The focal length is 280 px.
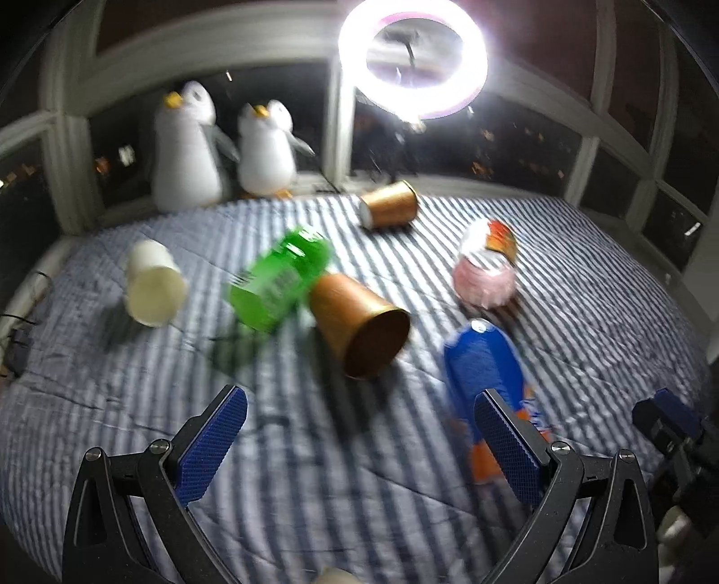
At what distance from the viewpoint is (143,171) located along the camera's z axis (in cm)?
49.3

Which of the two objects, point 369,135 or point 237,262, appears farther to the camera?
point 369,135

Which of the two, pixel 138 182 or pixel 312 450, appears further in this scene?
pixel 138 182

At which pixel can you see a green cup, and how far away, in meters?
(281, 283), 0.259 meters

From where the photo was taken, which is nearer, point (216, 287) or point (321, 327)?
point (321, 327)

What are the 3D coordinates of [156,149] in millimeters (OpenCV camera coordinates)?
(-424, -324, 387)

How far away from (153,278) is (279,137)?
1.274 ft

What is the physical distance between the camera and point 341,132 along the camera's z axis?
54.0 cm

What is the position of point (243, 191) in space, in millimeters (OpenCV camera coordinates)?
(-259, -251, 536)

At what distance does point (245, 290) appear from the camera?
236 mm

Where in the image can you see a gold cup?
(360, 328)

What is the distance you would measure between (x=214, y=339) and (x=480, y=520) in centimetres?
29.9

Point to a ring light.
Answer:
(414, 59)

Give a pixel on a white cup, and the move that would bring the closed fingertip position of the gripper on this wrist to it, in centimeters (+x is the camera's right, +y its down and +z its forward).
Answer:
[154, 283], offset (-22.0, -5.8, 10.5)

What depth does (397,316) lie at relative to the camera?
9.33 inches

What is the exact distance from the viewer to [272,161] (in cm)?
48.7

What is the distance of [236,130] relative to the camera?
0.49 metres

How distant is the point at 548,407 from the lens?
225mm

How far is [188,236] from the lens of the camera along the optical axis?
0.40 m

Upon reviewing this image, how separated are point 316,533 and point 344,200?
53.2 centimetres

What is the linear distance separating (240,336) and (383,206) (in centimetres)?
29.0
